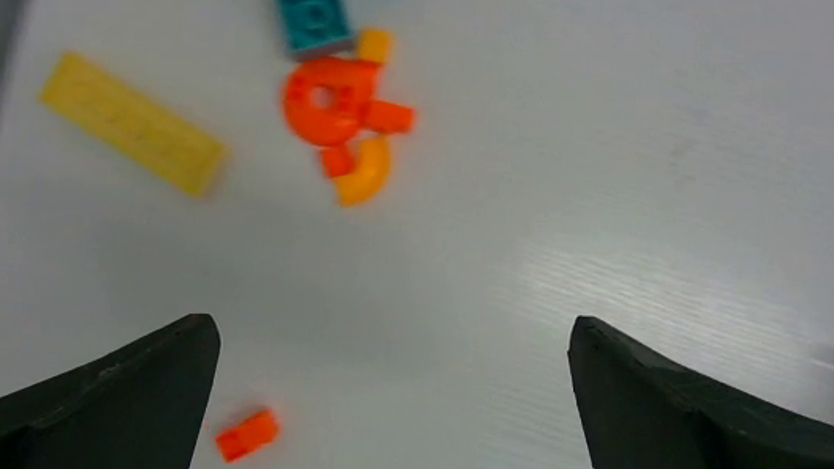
### After a pan to centre the small yellow brick at (x=80, y=93) that stops halfway, on which side of centre does the small yellow brick at (x=80, y=93) remain, left or right?
left

### If you swept your gaze across the photo from one side edge to the other, which edge, right or left, should you start from to reach the small yellow brick at (x=80, y=93) as early as possible?
left

